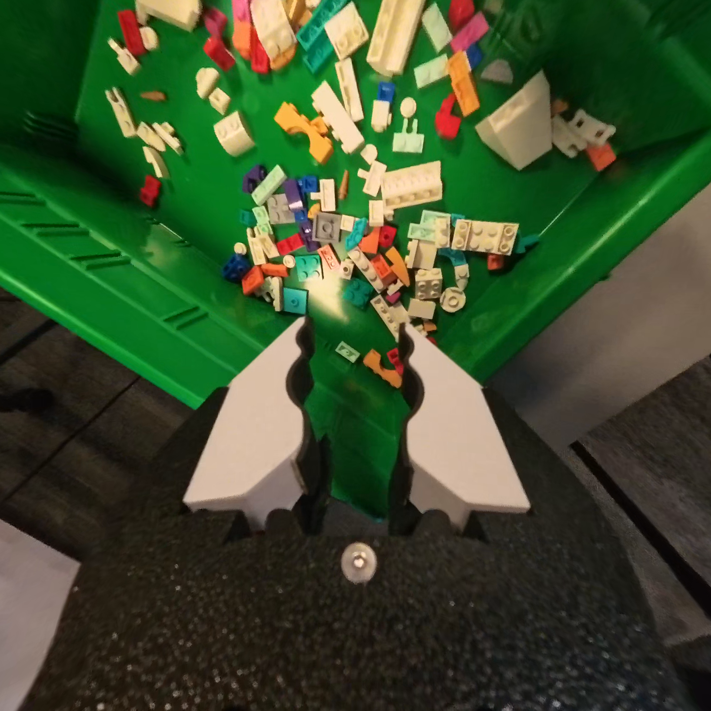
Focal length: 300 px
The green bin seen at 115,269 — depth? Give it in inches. 5.8
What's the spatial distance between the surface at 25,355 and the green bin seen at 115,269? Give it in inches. 64.5
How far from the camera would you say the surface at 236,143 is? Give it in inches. 6.6
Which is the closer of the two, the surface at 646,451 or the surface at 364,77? surface at 364,77
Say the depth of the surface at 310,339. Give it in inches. 5.1
